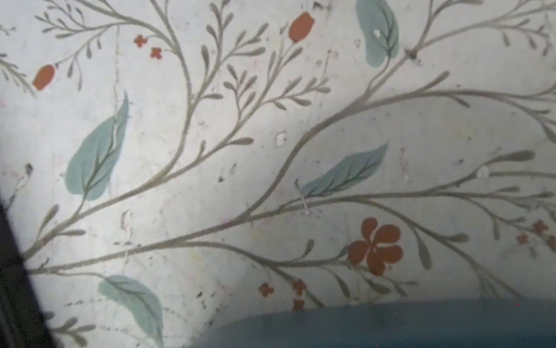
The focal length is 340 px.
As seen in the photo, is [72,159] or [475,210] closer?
[475,210]

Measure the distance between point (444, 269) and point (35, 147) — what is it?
5.19 inches

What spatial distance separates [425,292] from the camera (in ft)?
0.315

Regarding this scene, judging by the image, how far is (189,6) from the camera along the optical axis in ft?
0.387

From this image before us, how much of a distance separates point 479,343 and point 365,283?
0.067 meters

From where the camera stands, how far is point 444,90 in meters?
0.100

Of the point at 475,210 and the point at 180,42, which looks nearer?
the point at 475,210

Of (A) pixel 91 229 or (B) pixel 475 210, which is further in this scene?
(A) pixel 91 229

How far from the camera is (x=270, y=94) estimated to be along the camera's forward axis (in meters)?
0.110

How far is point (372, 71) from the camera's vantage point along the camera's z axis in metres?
0.104

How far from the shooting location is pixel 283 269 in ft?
0.343

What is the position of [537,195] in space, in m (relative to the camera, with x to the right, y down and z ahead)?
(0.078, 0.006, 0.092)

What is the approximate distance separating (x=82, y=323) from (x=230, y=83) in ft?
0.265

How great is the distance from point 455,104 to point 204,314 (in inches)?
3.80

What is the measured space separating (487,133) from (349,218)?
4.9 cm

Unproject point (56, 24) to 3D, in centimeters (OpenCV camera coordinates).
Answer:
(-7.1, -4.6, 12.6)

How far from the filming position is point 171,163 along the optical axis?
114 mm

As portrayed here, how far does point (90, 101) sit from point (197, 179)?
4.3cm

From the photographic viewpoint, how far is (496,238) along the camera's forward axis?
0.093 metres

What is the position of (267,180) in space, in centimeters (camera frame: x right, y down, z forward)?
(-0.3, 0.2, 10.8)

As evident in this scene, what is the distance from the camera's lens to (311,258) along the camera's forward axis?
0.103 meters
